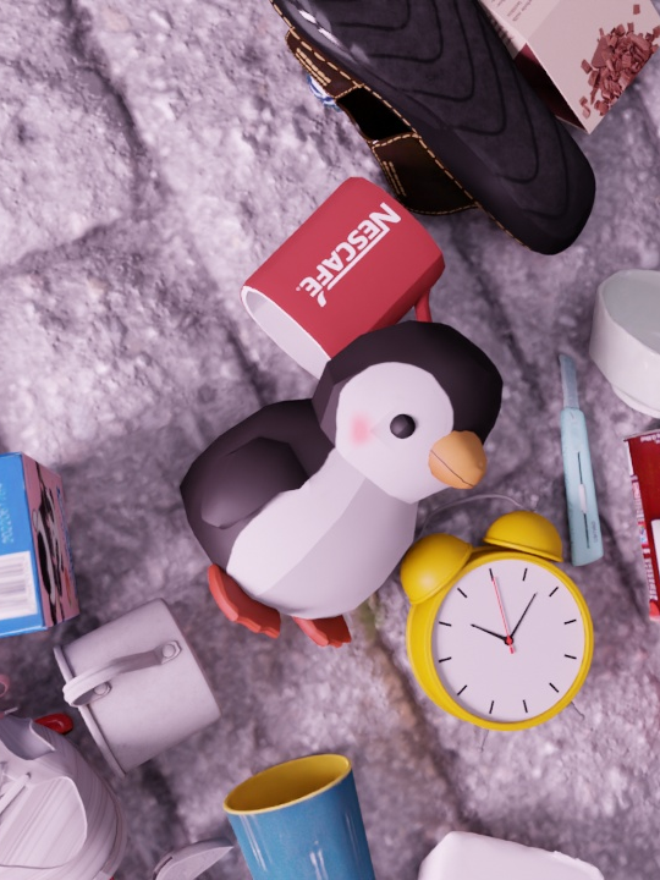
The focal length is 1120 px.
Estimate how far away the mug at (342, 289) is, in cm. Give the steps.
Edge pixels: (417, 219), (284, 352)
Actual size across the line of sight ≈ 11.6 cm
Apparent size = √((417 - 284)² + (352 - 219)²) = 188 px
Depth = focal length × actual size / apparent size = 1120 × 11.6 / 188 = 69.1 cm
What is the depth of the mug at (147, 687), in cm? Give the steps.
Edge pixels: (101, 625), (171, 747)
Actual size across the line of sight ≈ 7.9 cm
Apparent size = √((171 - 101)² + (747 - 625)²) = 141 px
Depth = focal length × actual size / apparent size = 1120 × 7.9 / 141 = 62.8 cm
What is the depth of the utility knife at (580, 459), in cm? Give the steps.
Edge pixels: (569, 355), (588, 564)
Actual size across the line of sight ≈ 13.9 cm
Apparent size = √((588 - 569)² + (564 - 355)²) = 210 px
Depth = focal length × actual size / apparent size = 1120 × 13.9 / 210 = 74.1 cm
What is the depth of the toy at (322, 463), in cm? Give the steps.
Edge pixels: (455, 329), (223, 614)
Actual size across the line of sight ≈ 20.7 cm
Apparent size = √((455 - 223)² + (614 - 329)²) = 367 px
Depth = focal length × actual size / apparent size = 1120 × 20.7 / 367 = 63.2 cm
